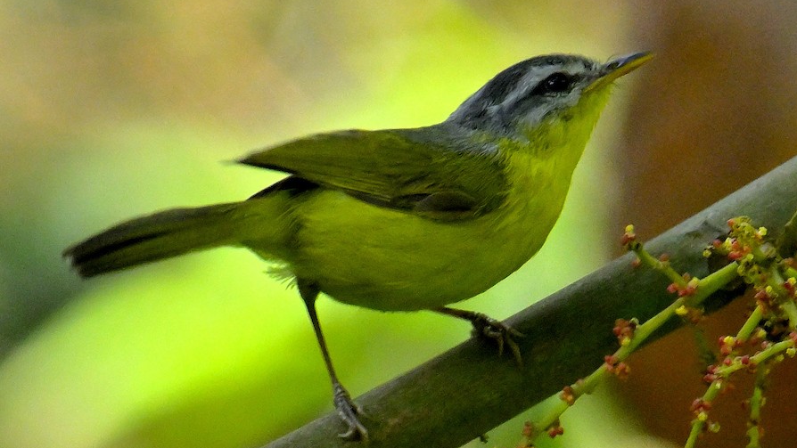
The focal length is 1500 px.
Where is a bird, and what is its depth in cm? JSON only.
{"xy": [401, 206], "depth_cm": 29.9}
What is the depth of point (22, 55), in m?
0.383
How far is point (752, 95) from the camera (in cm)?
31.2
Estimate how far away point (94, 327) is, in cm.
33.8
